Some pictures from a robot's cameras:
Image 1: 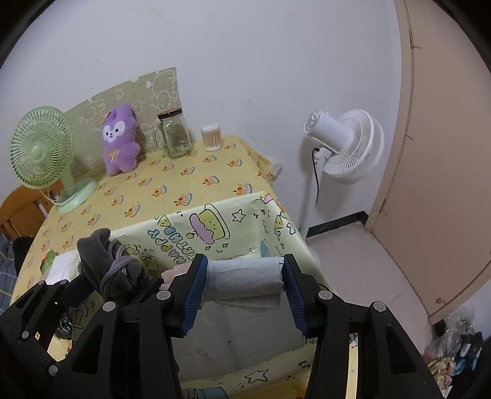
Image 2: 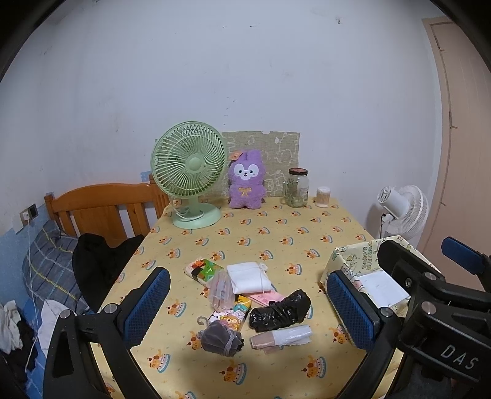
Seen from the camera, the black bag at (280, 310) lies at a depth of 27.5 cm.
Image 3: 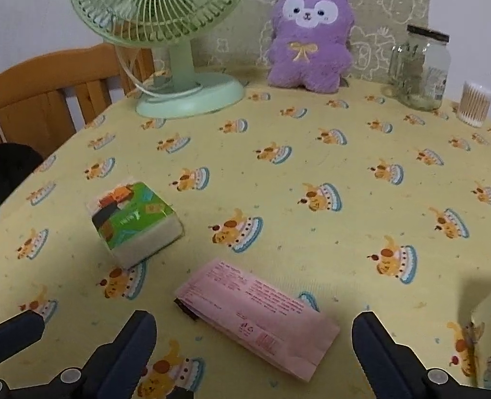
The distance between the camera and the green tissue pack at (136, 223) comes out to 19.3 cm.
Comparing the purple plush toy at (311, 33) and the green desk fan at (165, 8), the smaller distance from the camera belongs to the green desk fan.
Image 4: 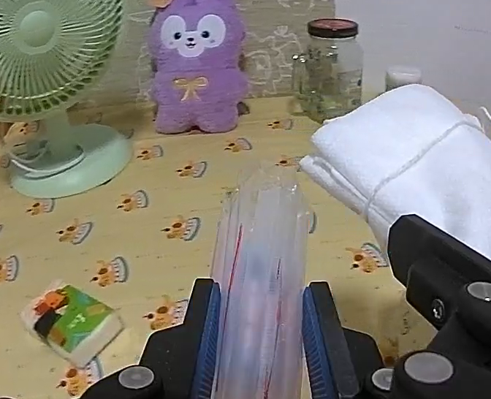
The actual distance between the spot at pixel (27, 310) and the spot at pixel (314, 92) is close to 47.6 cm.
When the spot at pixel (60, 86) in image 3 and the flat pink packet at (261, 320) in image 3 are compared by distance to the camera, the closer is the flat pink packet at (261, 320) in image 3.
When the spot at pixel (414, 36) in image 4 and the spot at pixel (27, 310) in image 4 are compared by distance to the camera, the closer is the spot at pixel (27, 310) in image 4.
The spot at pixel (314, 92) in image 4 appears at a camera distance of 63.0 cm.
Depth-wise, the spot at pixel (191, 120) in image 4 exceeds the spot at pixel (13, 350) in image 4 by 29.9 cm.
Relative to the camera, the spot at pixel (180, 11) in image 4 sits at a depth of 59.6 cm.
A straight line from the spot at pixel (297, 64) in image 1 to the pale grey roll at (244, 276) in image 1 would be 72.5 cm long.
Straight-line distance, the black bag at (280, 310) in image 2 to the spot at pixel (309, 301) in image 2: 5.3 cm.
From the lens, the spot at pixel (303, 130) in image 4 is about 62.9 cm away.
